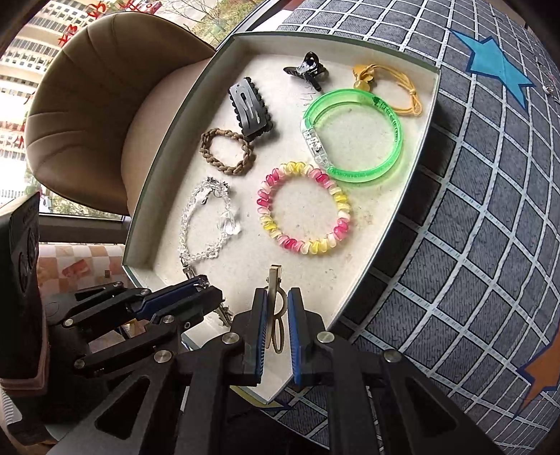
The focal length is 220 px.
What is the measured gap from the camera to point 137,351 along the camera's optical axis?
0.077 metres

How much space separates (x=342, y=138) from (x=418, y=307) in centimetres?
14.0

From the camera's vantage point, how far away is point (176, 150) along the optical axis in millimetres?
204

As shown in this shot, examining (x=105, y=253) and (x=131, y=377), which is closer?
(x=131, y=377)

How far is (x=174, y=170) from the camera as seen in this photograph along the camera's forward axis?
21.3 centimetres

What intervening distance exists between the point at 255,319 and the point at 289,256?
81 mm

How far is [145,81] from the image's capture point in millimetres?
448

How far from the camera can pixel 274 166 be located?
0.176m

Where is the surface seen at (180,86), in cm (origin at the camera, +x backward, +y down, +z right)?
(-43.1, -35.9, -24.3)

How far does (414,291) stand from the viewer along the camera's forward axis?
0.441 feet

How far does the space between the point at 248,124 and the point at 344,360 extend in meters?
0.184

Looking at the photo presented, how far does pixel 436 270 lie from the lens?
12.9cm

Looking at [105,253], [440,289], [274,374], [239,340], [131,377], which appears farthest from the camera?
[105,253]

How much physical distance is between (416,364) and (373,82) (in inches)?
9.28

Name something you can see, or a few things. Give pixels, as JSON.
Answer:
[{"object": "gold looped hair clip", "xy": [275, 311]}, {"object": "tan chair", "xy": [102, 88]}]

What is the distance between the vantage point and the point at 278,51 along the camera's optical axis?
0.181m

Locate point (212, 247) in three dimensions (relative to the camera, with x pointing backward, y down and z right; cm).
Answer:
(-19.3, 1.8, -6.0)
